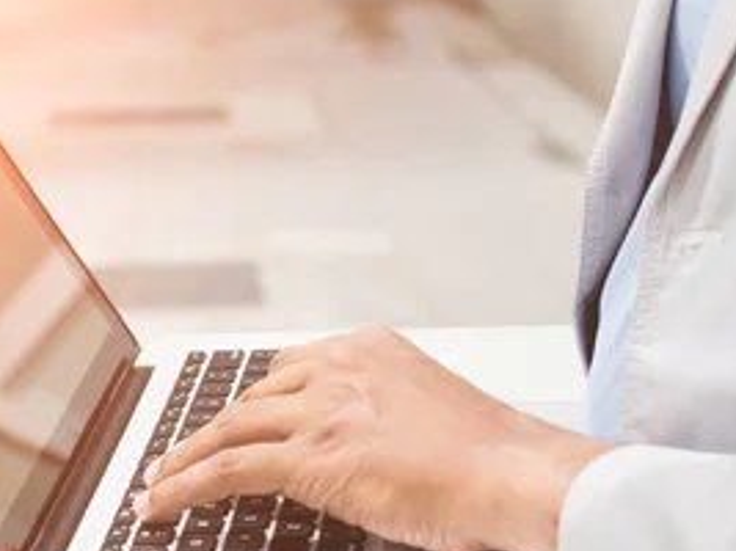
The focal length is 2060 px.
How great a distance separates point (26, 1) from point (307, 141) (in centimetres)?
316

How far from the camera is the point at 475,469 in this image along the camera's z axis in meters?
0.71

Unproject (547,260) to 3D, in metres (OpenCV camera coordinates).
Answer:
(0.37, -0.03, 4.30)

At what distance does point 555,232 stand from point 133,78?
2569 mm

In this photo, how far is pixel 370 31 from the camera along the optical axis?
7.61 m

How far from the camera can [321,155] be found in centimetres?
547

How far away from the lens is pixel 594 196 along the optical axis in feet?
2.73

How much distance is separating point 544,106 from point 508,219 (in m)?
1.46

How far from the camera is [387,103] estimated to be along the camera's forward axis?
6.21 meters

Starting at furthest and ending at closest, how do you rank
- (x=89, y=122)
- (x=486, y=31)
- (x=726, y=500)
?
(x=486, y=31) > (x=89, y=122) > (x=726, y=500)

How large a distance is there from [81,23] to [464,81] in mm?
1969

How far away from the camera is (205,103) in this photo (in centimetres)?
632

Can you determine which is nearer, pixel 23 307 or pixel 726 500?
pixel 726 500

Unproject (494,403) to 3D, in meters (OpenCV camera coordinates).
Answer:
(0.05, 0.05, 0.74)

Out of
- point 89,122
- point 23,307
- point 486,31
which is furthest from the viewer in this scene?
point 486,31

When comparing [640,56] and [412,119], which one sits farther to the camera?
[412,119]

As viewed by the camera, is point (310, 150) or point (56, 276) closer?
point (56, 276)

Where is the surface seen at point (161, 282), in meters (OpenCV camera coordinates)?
(-0.41, 0.01, 4.09)

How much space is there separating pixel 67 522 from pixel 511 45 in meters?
6.48

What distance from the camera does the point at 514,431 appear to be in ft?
2.34

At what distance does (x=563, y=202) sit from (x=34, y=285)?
12.3ft

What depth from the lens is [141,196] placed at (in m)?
4.98

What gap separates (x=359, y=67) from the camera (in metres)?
6.90
